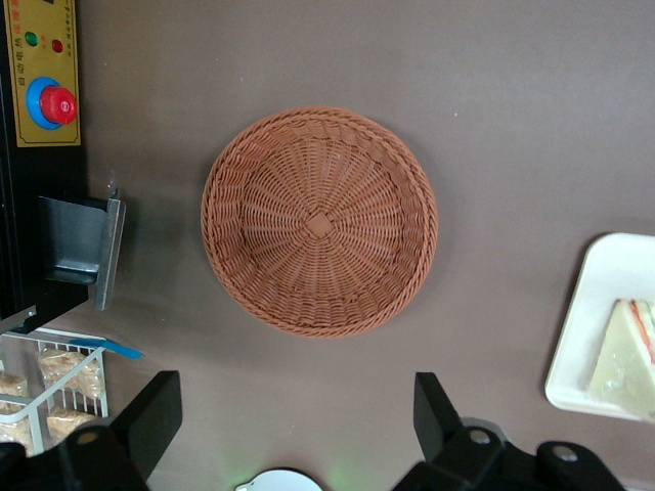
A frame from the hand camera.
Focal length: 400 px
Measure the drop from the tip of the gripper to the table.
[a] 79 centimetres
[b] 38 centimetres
b
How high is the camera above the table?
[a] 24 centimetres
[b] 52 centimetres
b
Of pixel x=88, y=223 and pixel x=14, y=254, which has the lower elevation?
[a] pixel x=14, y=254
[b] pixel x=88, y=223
b
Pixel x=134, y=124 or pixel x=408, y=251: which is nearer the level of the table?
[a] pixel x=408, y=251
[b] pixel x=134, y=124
b
